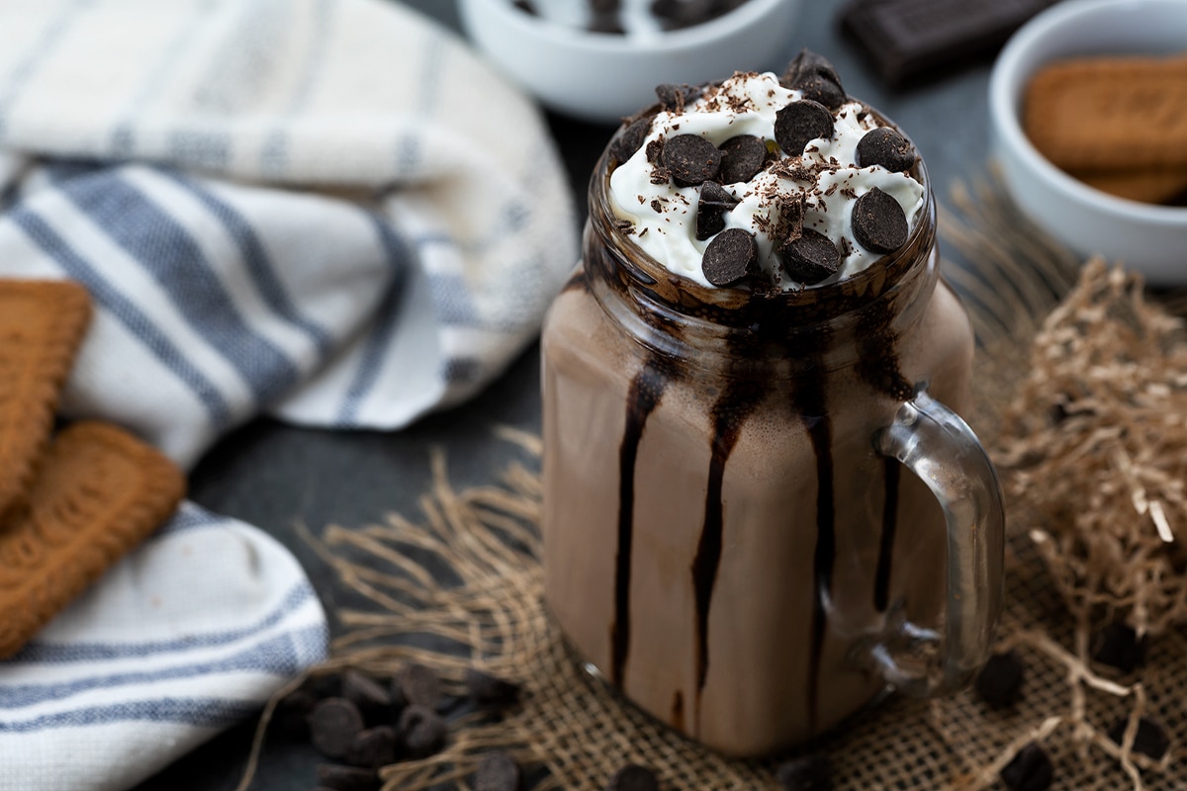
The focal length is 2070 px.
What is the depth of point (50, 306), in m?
0.571
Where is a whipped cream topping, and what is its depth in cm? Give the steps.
Pixel: (765, 191)
Edge pixels: (610, 186), (912, 177)
Span in pixels = √((912 − 610)² + (186 − 177)²) = 302 px
Actual span ≈ 6.1 cm
Depth = focal length × actual span / span in pixels = 2070 × 6.1 / 302 = 41.8 cm
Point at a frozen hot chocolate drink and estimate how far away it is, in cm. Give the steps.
Pixel: (766, 422)
Edge pixels: (747, 76), (784, 745)
Span in pixels = √((784 − 747)² + (745 − 76)²) = 670 px
Actual span ≈ 14.2 cm
Depth = focal length × actual span / span in pixels = 2070 × 14.2 / 670 = 43.9 cm
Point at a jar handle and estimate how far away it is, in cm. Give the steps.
Pixel: (965, 549)
Edge pixels: (949, 409), (949, 691)
Span in pixels = 691 − 409 = 282 px
Actual span ≈ 6.1 cm
Depth = focal length × actual span / span in pixels = 2070 × 6.1 / 282 = 44.8 cm
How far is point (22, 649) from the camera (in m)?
0.527
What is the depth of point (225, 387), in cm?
58.8
